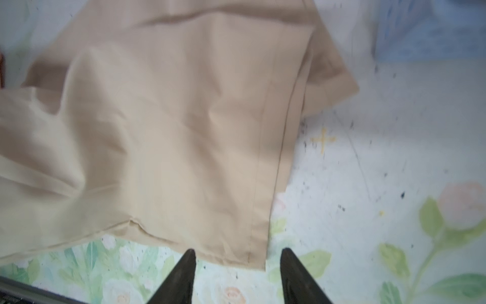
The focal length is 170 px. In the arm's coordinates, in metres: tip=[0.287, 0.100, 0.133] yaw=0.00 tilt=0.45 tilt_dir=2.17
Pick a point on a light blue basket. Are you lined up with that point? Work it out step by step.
Light blue basket: at (426, 30)
Where the gripper would land: (261, 195)
Offset right in the image ≈ 0.110 m
Offset up in the image ≈ 0.126 m
Image right, in the arm's axes = (cos(yaw), sin(yaw)) = (cos(0.00), sin(0.00)) = (1.000, 0.000)
Image up, in the arm's axes = (-sin(yaw), cos(yaw)) = (0.000, 1.000)
Move = offset right × image right + offset up × image up = 0.110 × (1.000, 0.000) + 0.126 × (0.000, 1.000) = (0.110, 0.126) m
New position = tip + move = (0.287, 0.100) + (0.110, 0.126) = (0.397, 0.226) m
Distance to move = √(0.110² + 0.126²) = 0.167 m
Lined up (within 0.02 m)? 0.167 ≥ 0.02, so no
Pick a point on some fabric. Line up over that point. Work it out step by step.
Fabric: at (149, 119)
Where the gripper would land: (261, 195)
Offset right in the image ≈ -0.105 m
Offset up in the image ≈ 0.080 m
Image right, in the arm's axes = (cos(yaw), sin(yaw)) = (cos(0.00), sin(0.00)) = (1.000, 0.000)
Image up, in the arm's axes = (-sin(yaw), cos(yaw)) = (0.000, 1.000)
Move = offset right × image right + offset up × image up = -0.105 × (1.000, 0.000) + 0.080 × (0.000, 1.000) = (-0.105, 0.080) m
New position = tip + move = (0.287, 0.100) + (-0.105, 0.080) = (0.182, 0.180) m
Distance to move = √((-0.105)² + 0.080²) = 0.132 m
Lined up before the move (within 0.02 m)? 0.132 ≥ 0.02, so no
